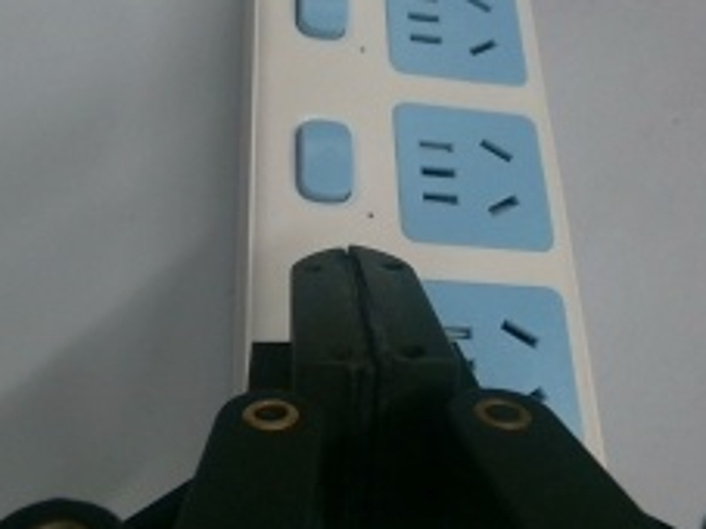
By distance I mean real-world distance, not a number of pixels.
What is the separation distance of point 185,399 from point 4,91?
90 mm

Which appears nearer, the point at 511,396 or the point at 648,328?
the point at 511,396

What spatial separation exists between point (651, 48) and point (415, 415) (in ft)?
0.618

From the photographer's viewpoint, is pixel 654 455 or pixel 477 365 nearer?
pixel 477 365

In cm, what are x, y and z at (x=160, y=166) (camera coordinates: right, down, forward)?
(-4.8, -2.5, 16.5)

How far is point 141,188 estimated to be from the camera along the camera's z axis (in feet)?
0.531

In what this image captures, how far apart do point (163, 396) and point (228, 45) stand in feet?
0.318

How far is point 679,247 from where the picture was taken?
198 millimetres

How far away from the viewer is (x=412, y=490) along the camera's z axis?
81mm

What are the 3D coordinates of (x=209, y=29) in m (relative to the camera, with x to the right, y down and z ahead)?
(-0.040, -0.065, 0.183)

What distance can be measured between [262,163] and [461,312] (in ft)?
0.170

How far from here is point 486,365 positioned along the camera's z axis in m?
0.140

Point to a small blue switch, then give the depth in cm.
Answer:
(325, 163), 14.3 cm

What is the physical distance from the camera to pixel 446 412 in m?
0.076

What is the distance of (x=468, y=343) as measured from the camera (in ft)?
0.460

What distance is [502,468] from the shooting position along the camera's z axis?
66 millimetres

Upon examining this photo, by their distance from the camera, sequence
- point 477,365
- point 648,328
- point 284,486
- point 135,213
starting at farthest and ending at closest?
point 648,328 > point 135,213 > point 477,365 > point 284,486

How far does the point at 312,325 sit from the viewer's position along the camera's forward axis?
0.287ft
